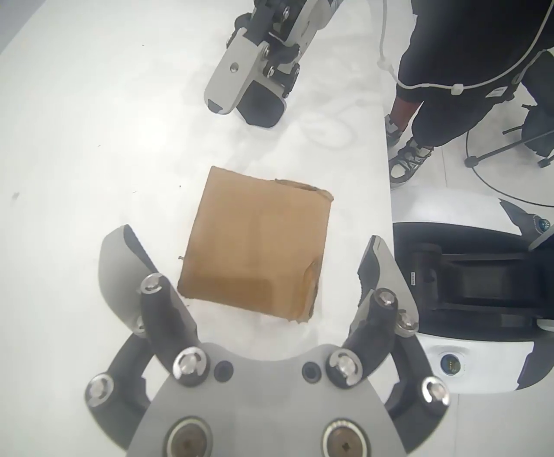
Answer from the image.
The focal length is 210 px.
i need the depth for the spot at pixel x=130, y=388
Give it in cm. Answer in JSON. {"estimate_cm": 6.2}
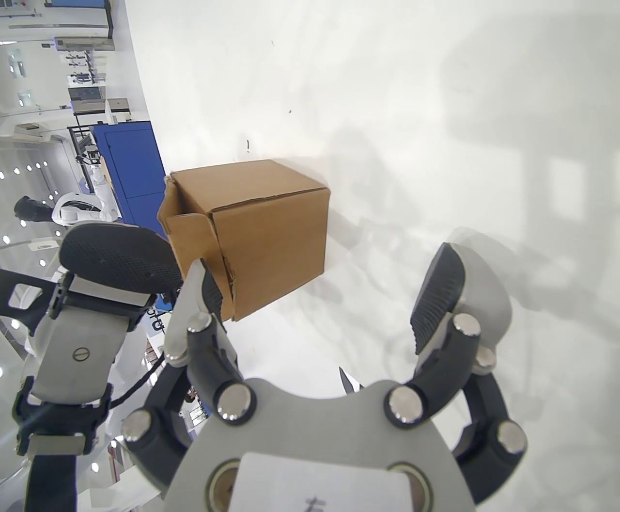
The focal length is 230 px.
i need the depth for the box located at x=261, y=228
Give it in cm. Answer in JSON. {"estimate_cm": 13.1}
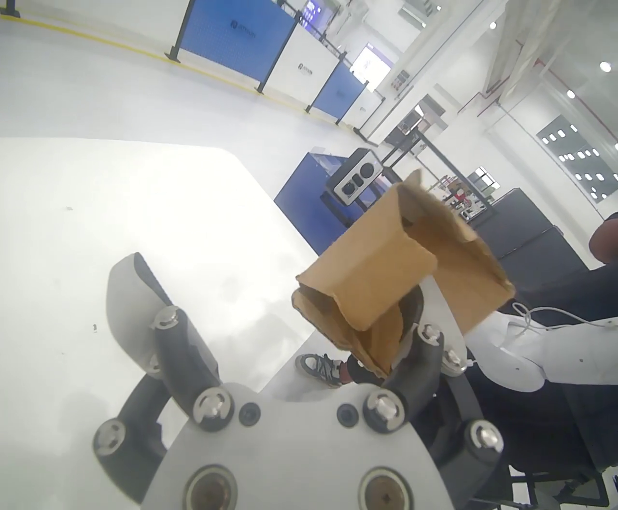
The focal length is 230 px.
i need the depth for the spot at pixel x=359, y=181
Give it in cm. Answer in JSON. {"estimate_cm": 27.9}
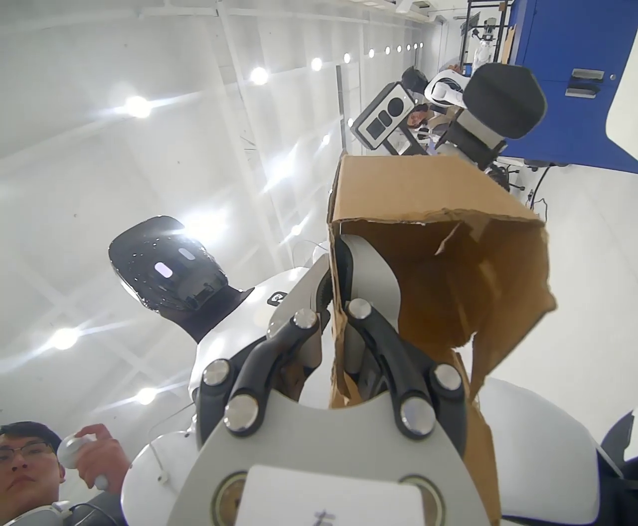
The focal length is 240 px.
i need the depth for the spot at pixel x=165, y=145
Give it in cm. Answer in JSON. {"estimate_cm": 293.9}
